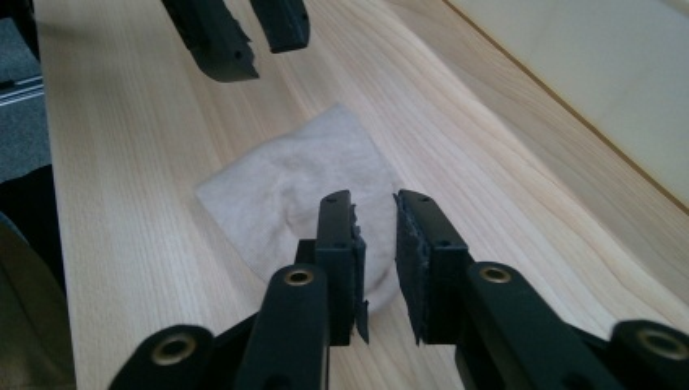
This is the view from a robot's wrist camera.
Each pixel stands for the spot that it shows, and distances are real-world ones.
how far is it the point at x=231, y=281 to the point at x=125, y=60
0.173m.

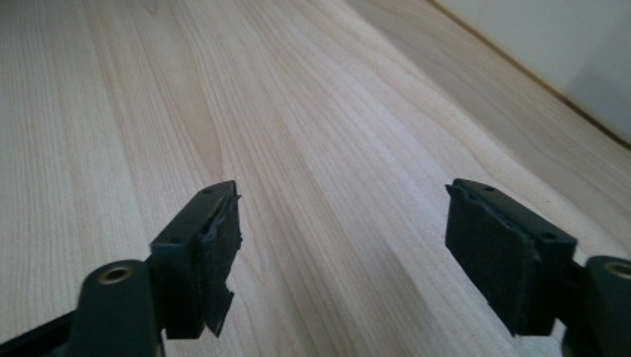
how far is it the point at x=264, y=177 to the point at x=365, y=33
0.109m.

